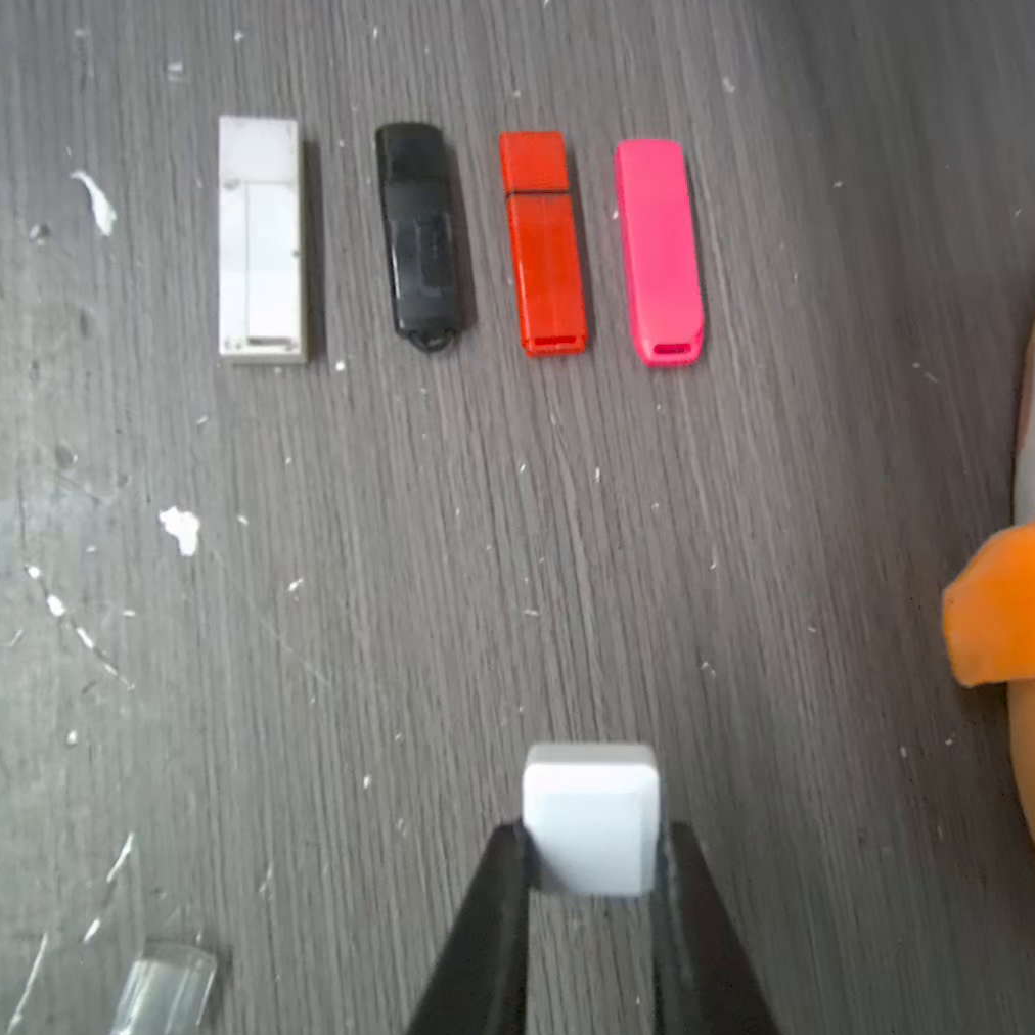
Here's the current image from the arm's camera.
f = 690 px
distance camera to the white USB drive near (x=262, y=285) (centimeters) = 16
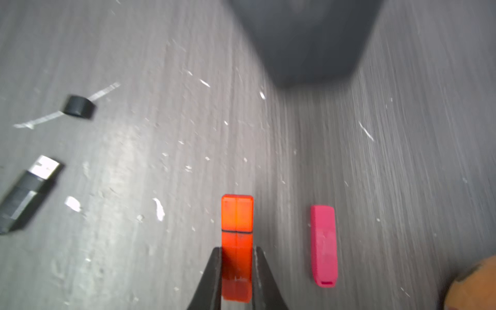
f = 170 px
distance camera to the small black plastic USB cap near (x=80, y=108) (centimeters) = 14
